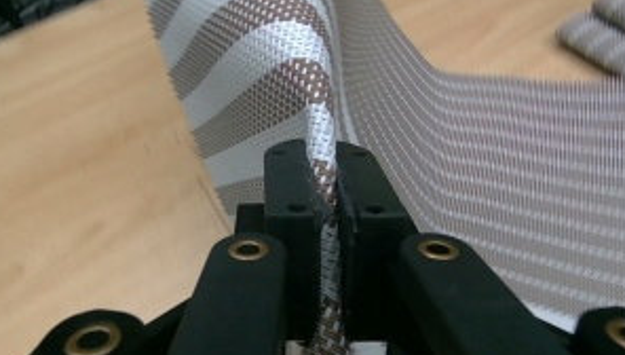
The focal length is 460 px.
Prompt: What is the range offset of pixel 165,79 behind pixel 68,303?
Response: 10.5 cm

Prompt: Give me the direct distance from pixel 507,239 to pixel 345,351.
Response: 17.5 cm

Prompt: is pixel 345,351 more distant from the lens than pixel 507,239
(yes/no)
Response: no

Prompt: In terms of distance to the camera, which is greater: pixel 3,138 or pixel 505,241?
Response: pixel 3,138

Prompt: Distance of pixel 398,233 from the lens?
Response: 8.5 cm

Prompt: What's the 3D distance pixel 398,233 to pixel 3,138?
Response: 33.0 cm

